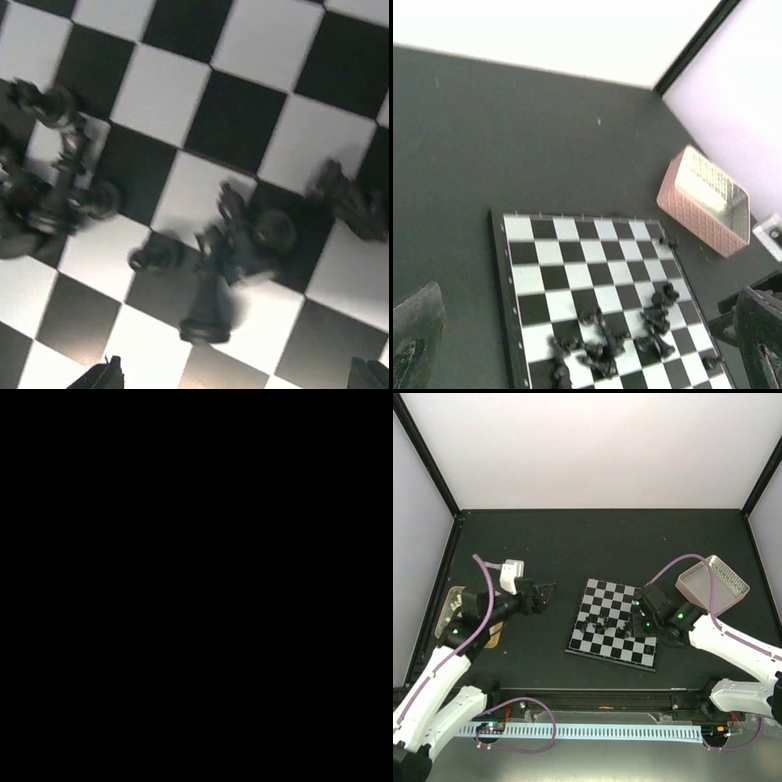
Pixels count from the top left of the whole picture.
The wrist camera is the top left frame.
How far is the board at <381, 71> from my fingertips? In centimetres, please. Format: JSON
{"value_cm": 11.6}
